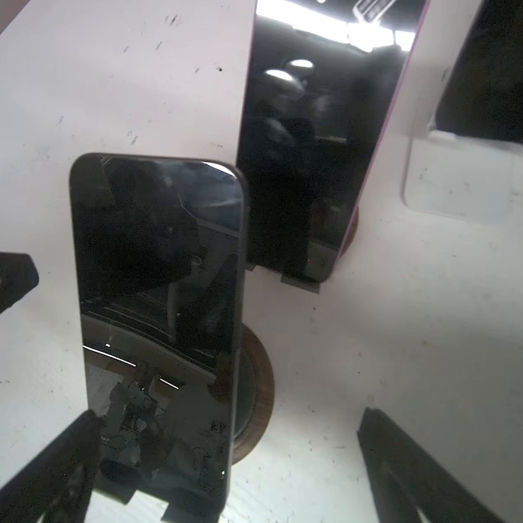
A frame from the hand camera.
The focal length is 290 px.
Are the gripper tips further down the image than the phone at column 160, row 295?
Yes
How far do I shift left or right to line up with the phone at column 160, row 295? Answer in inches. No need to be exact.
1 to the left
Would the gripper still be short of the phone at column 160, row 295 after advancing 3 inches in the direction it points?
No
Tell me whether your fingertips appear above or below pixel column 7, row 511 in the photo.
Above
